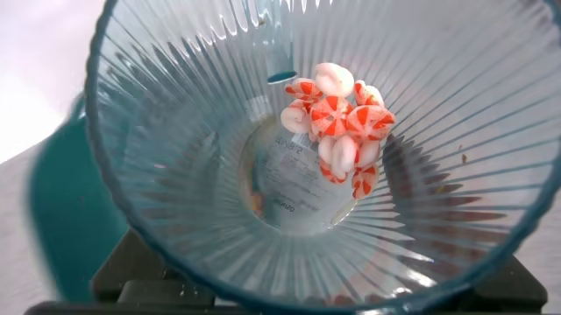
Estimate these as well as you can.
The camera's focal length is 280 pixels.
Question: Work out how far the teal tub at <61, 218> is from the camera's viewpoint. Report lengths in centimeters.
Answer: Somewhere near 27.3 centimeters.

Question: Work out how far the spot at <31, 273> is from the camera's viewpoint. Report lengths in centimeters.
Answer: Somewhere near 24.4 centimeters.

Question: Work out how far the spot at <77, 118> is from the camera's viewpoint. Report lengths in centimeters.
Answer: Somewhere near 27.2 centimeters.

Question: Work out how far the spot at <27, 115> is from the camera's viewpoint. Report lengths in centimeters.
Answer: Somewhere near 27.9 centimeters.

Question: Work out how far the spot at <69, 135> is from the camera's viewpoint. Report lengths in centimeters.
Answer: Somewhere near 27.1 centimeters.

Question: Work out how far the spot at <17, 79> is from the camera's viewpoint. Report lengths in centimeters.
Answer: Somewhere near 27.1 centimeters.

